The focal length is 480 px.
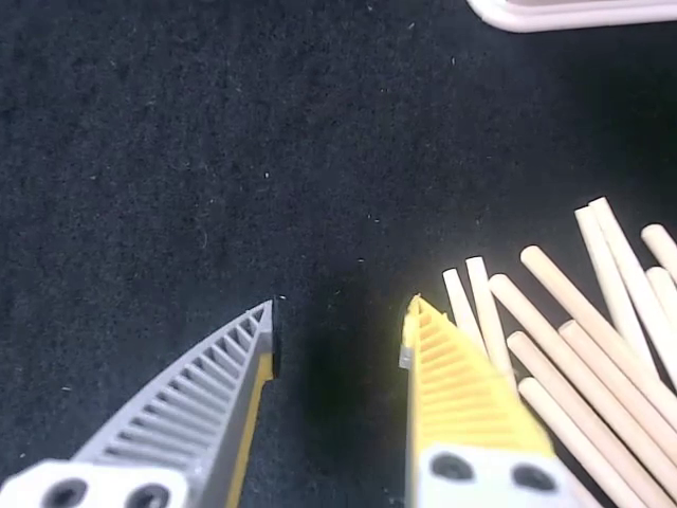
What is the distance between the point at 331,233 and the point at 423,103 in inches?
2.01

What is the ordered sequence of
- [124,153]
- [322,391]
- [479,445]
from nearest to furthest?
[479,445]
[322,391]
[124,153]

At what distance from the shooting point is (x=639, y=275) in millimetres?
131

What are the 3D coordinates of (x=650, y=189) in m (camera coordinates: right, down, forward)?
(0.093, -0.017, 0.139)

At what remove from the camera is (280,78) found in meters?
0.161

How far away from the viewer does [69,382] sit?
0.149m

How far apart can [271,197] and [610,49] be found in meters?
0.115

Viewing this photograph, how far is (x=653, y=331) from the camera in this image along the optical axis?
129mm

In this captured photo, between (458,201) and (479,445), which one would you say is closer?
(479,445)

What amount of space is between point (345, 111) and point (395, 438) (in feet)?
0.330

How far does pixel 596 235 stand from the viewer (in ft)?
0.446

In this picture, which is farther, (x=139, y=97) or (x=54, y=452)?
(x=139, y=97)

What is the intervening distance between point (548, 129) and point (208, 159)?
0.107 metres

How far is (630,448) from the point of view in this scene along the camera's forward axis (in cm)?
12.1

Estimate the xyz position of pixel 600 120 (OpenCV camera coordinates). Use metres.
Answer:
(0.082, -0.038, 0.145)

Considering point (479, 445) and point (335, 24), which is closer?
point (479, 445)

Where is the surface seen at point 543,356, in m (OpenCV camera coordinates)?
(0.057, 0.029, 0.128)

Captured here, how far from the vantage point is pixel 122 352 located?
149 mm

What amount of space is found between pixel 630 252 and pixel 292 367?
0.100m

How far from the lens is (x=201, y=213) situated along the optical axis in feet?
0.509

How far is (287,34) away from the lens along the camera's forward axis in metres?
0.164

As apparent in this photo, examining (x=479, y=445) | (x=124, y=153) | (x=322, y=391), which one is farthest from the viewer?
(x=124, y=153)

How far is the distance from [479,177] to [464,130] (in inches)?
0.62
